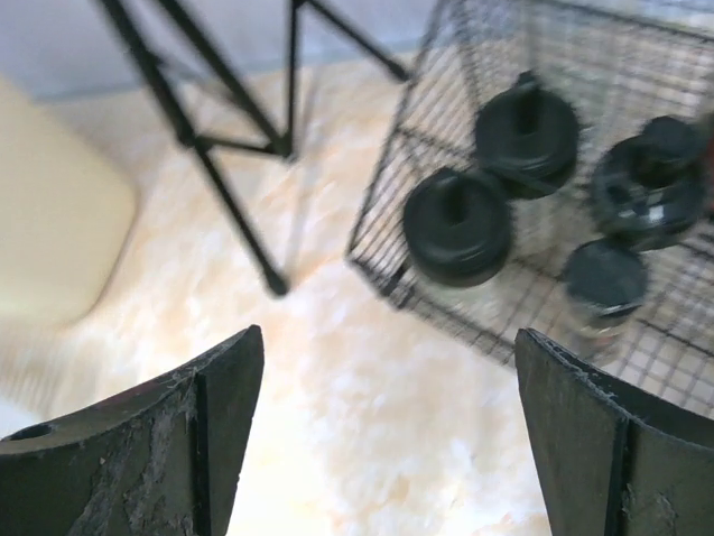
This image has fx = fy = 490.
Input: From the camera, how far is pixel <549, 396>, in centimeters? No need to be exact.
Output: 11
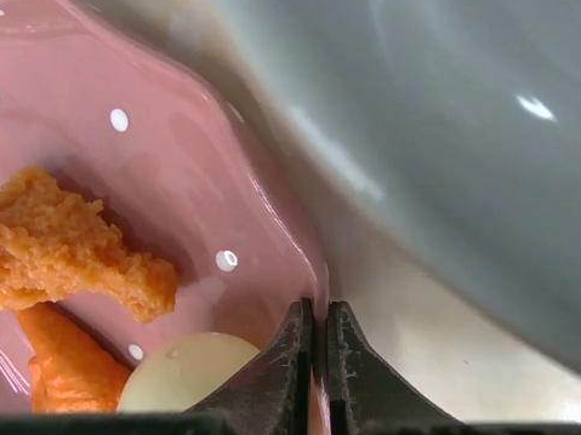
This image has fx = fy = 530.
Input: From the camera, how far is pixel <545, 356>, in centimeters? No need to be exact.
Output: 13
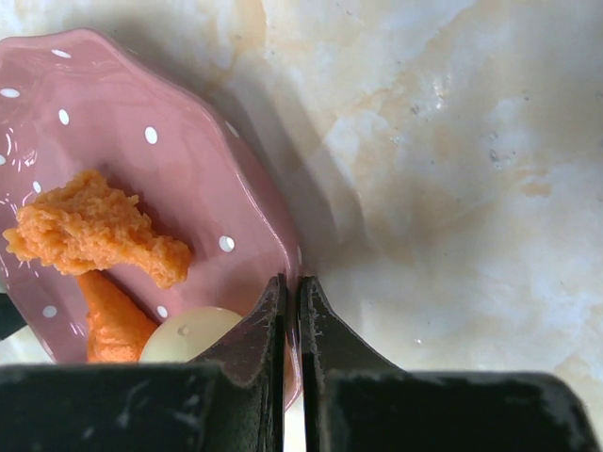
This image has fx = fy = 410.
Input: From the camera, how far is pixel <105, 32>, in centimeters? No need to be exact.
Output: 16
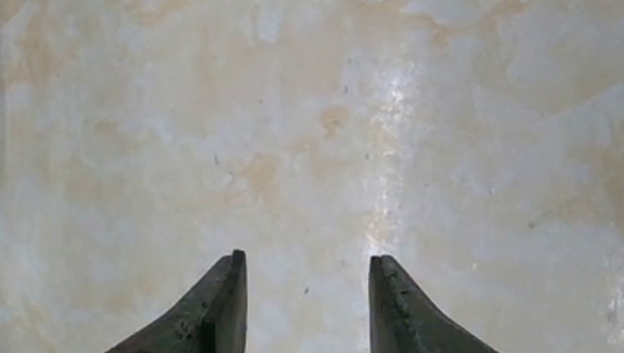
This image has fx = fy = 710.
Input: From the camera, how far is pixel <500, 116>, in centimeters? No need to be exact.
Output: 26
